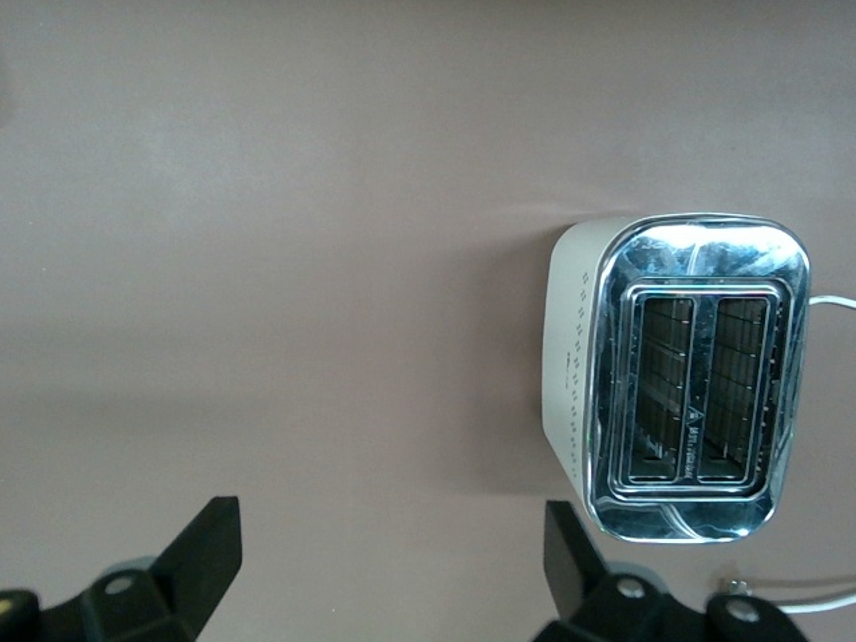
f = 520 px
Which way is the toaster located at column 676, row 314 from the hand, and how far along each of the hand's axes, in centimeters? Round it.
19 to the right, 4 up, 21 forward
